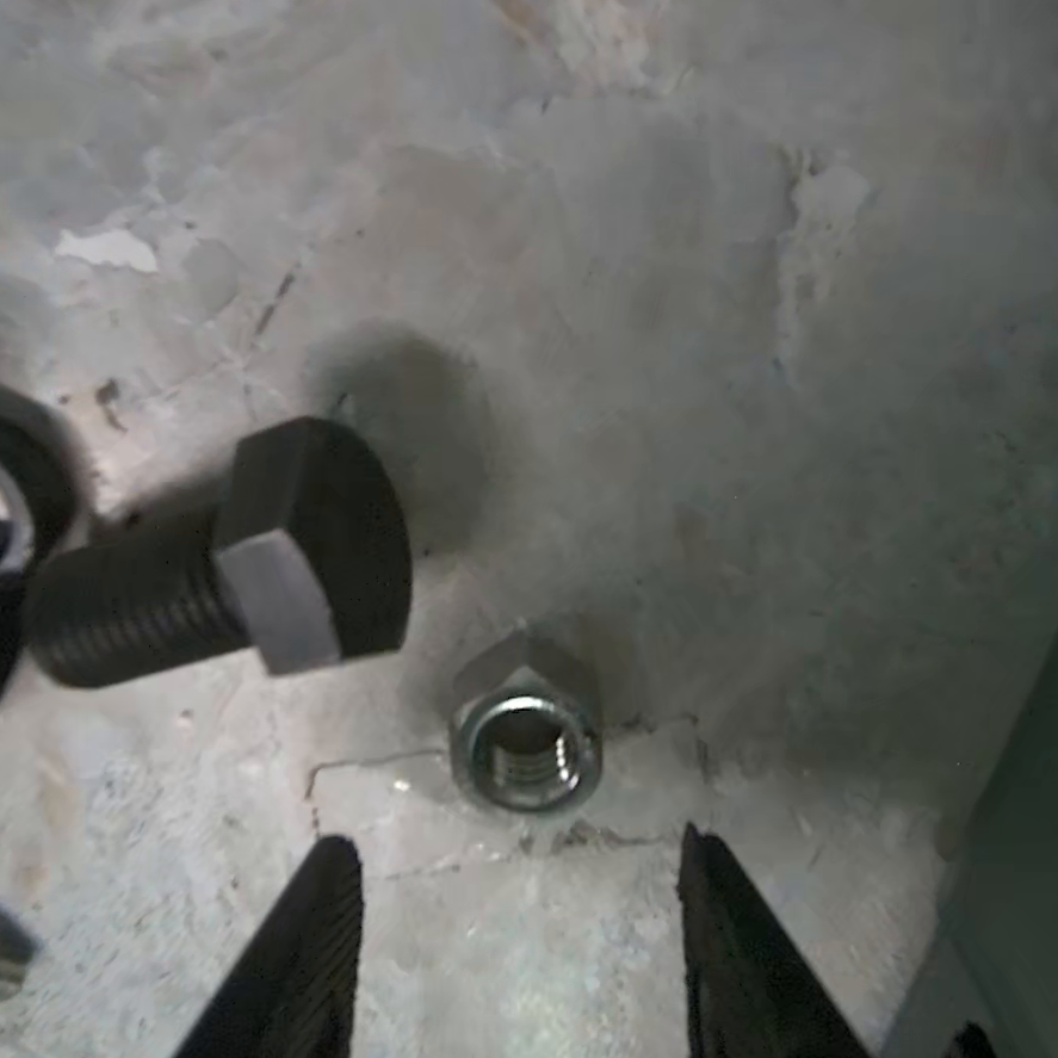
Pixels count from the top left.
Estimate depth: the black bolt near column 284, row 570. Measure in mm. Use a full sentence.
Looking through the camera, the black bolt near column 284, row 570 is about 78 mm away.
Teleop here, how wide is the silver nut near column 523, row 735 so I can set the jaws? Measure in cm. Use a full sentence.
The width across the silver nut near column 523, row 735 works out to 1.9 cm.
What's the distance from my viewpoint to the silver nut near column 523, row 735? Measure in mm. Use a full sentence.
The camera is separated from the silver nut near column 523, row 735 by 103 mm.
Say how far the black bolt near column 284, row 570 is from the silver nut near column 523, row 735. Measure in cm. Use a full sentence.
The direct distance between the black bolt near column 284, row 570 and the silver nut near column 523, row 735 works out to 4.2 cm.
